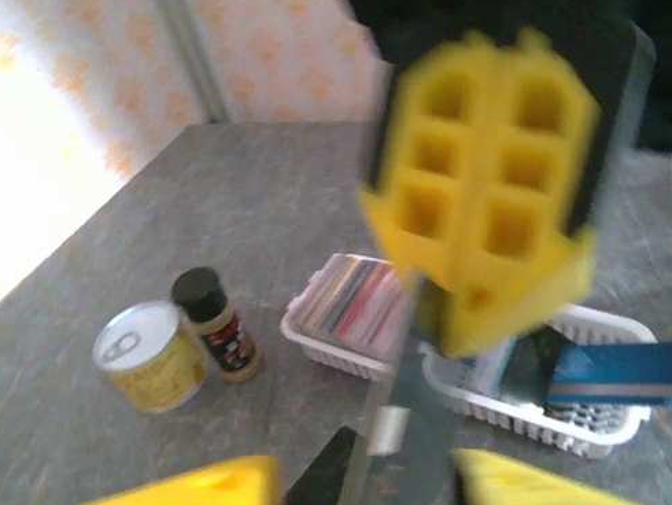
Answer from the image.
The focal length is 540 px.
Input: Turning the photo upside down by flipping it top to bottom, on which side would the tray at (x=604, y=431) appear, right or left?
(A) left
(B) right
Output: B
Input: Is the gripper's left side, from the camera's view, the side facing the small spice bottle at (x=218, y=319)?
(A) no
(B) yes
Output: B
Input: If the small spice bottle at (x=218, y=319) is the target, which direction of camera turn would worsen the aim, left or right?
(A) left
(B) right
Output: B
